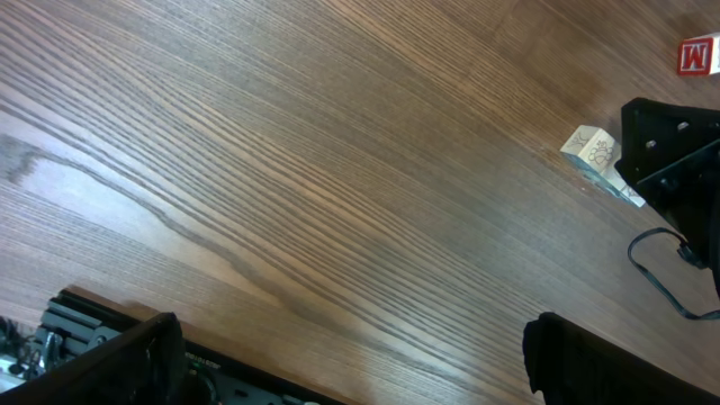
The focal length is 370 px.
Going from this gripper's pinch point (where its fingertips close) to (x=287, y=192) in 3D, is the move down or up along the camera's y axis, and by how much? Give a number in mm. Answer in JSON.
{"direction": "up", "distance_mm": 44}

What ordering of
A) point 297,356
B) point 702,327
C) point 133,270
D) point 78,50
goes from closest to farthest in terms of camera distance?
point 78,50 → point 133,270 → point 297,356 → point 702,327

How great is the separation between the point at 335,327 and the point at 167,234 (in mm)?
193

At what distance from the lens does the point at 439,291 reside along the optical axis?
38.7cm

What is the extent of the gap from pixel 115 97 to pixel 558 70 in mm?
387

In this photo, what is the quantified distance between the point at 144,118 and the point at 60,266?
0.17 metres

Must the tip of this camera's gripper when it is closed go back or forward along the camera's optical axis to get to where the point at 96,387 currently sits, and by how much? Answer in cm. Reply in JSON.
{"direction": "back", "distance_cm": 3.0}

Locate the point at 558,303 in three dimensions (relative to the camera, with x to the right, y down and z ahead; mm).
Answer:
(221, 111, 404)

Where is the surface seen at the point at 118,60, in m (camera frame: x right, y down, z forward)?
(-0.198, -0.117, 0.296)

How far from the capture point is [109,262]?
347 millimetres

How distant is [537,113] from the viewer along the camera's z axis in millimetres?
338

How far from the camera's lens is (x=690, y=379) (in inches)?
17.97

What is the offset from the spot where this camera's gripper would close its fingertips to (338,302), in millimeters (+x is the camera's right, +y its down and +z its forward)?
(-22, 69, 285)

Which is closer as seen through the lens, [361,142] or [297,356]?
[361,142]

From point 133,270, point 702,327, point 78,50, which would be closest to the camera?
point 78,50

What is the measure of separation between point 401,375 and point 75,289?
349mm

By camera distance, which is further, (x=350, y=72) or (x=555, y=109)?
(x=555, y=109)

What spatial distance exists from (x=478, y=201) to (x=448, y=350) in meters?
0.18

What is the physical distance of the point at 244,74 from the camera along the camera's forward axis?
0.31 m

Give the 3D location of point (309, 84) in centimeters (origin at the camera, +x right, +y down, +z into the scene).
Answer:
(-4.4, -10.2, 31.4)

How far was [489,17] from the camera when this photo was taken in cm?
30.9

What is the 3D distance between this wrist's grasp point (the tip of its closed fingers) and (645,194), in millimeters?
252

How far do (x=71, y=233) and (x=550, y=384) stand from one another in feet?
1.31

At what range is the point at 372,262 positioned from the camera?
37.0cm

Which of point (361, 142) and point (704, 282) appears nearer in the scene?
point (361, 142)

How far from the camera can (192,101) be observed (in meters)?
0.31

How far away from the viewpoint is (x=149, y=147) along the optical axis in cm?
31.8
